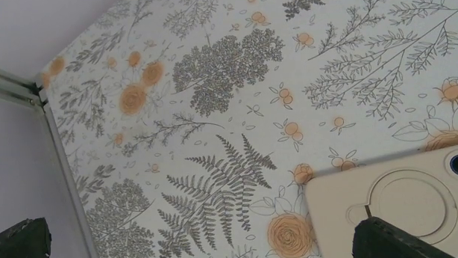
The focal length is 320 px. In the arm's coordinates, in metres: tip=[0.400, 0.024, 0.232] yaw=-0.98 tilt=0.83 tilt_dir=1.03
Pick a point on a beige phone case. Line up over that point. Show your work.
Beige phone case: pixel (438, 204)
Spot straight below the gripper: (307, 223)
Offset right in the picture ≈ 0.099 m
Offset up in the picture ≈ 0.014 m
Picture right, in the arm's axes = (cos(yaw), sin(yaw)) = (cos(-0.98), sin(-0.98)) = (0.557, -0.830)
Picture up, in the arm's axes = (-sin(yaw), cos(yaw)) = (0.830, 0.557)
Move = offset right × picture right + offset up × picture up = 0.099 × (0.557, -0.830) + 0.014 × (0.830, 0.557) = (0.067, -0.074) m
New position = tip + move = (0.400, 0.024) + (0.067, -0.074) = (0.467, -0.050) m
Distance to move = √(0.067² + (-0.074)²) = 0.100 m
Lined up already (within 0.02 m)? 0.100 ≥ 0.02, so no
